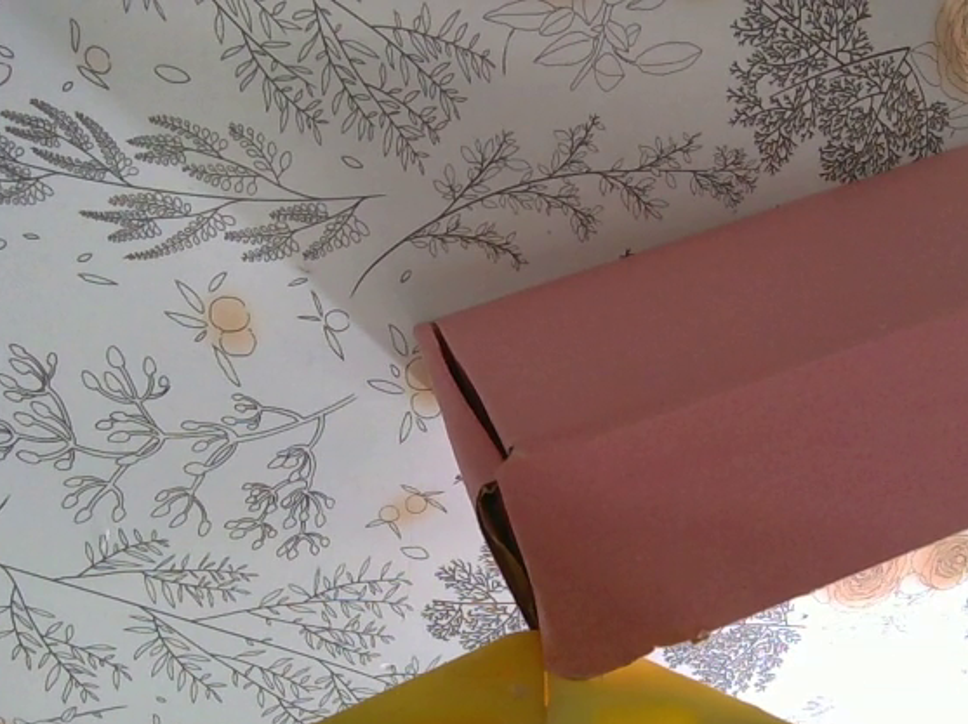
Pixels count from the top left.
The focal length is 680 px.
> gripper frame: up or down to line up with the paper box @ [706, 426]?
Up
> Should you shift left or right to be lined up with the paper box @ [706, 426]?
Right
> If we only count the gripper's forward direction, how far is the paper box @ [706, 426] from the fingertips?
1.2 inches
